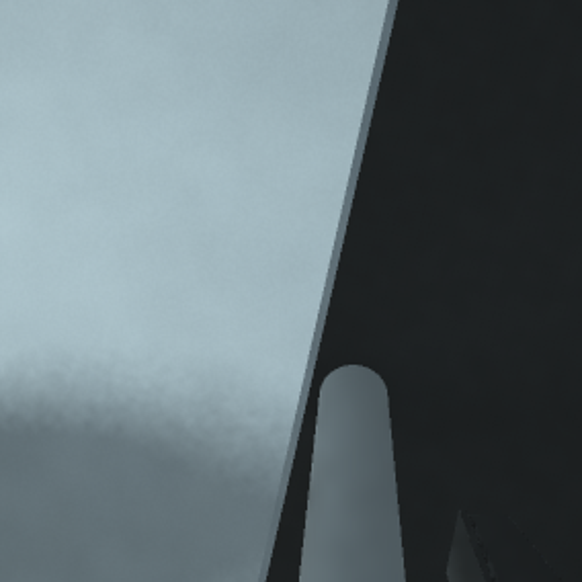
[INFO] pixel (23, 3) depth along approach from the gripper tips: 114 mm.
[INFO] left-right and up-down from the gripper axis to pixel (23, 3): Left: 42 mm and up: 51 mm.
